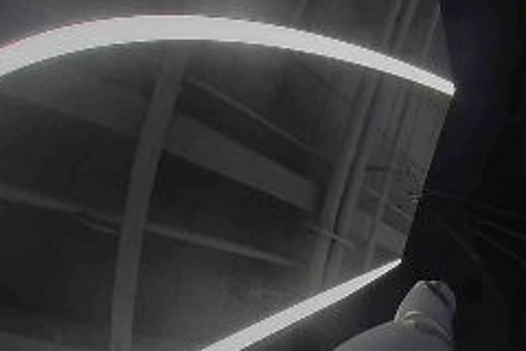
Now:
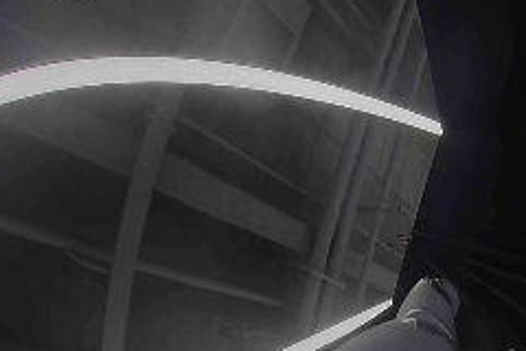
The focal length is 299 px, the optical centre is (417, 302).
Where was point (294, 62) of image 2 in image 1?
[304, 18]
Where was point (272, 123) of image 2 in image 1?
[281, 81]
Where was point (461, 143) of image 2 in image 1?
[474, 102]
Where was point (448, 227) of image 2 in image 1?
[459, 185]
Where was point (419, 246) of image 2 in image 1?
[430, 204]
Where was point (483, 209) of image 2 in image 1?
[495, 169]
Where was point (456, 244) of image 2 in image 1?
[468, 203]
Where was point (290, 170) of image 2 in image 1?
[299, 128]
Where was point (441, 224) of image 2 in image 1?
[452, 183]
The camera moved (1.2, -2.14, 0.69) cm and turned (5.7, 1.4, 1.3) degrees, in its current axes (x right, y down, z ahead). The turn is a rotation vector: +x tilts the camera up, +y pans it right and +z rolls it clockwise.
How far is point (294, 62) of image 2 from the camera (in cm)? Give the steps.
In image 1: (304, 18)
Lens distortion: too large to triangulate
Depth by eye ≈ 206.5 cm
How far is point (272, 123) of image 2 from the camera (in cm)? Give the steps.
In image 1: (281, 81)
Lens distortion: too large to triangulate
Depth by eye ≈ 212.6 cm
